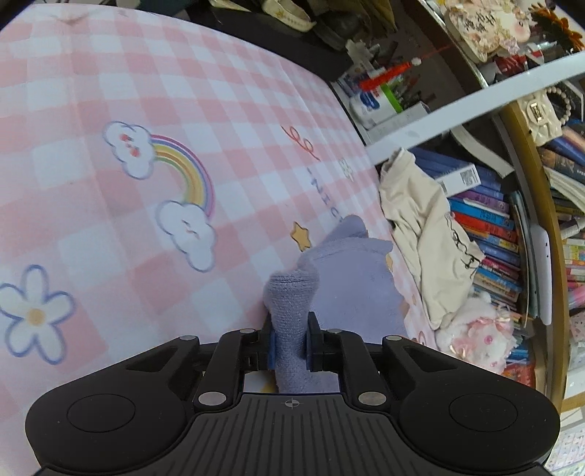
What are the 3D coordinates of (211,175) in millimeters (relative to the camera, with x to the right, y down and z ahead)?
(-55, -52, 173)

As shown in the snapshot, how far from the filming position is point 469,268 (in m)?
0.494

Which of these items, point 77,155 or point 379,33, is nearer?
point 77,155

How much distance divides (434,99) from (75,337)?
2.518 feet

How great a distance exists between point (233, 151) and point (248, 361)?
159mm

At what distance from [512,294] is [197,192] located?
0.702 m

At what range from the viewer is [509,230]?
46.6 cm

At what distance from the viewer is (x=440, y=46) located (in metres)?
0.486

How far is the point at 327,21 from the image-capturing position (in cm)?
35.2

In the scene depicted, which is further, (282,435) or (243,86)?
(243,86)

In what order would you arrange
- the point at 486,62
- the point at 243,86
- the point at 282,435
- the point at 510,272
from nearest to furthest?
the point at 282,435, the point at 243,86, the point at 486,62, the point at 510,272

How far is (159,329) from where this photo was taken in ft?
0.378

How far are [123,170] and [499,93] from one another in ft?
1.844

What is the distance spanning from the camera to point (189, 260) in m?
0.141

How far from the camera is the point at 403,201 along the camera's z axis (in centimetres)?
43.7

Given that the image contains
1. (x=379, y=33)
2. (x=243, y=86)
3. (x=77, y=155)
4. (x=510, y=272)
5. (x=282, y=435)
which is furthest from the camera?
(x=510, y=272)

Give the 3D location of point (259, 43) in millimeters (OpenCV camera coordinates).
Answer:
(-49, -298, 304)

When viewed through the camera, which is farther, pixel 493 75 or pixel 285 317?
pixel 493 75

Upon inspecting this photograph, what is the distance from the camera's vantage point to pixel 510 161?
450 millimetres

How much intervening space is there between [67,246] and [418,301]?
0.491 m

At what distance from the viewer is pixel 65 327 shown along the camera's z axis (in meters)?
0.080

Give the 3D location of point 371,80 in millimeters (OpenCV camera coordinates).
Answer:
(161, -353, 465)

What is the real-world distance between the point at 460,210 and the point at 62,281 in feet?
2.092
